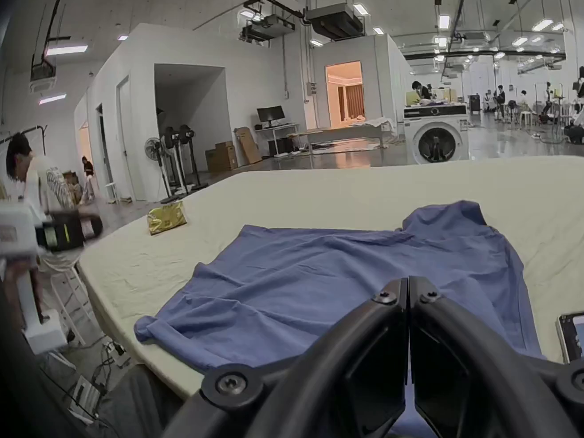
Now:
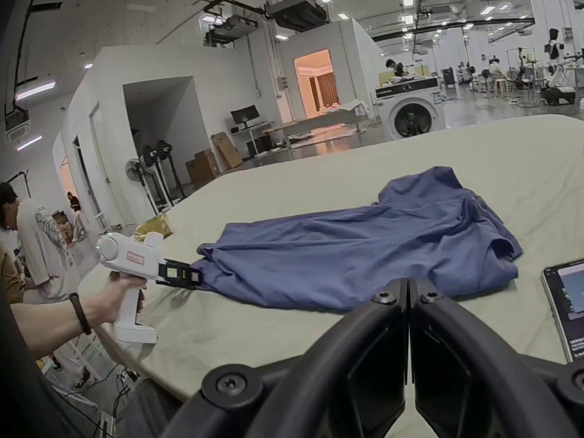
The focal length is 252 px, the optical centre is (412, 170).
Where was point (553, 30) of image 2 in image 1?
[583, 68]
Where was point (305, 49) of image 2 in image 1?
[338, 59]
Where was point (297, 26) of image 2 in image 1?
[332, 34]
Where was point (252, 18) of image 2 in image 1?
[290, 21]
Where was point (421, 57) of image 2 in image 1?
[450, 81]
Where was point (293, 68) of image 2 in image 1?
[324, 75]
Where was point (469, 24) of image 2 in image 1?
[501, 53]
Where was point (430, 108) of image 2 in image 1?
[456, 134]
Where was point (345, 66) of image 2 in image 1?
[375, 80]
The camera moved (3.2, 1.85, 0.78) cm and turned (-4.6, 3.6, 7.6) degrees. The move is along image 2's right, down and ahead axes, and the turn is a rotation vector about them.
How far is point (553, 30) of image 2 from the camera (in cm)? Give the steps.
In image 1: (583, 68)
Lens distortion: too large to triangulate
Depth ≈ 406.5 cm
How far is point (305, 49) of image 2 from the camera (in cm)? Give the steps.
In image 1: (338, 59)
Lens distortion: too large to triangulate
Depth ≈ 648.3 cm
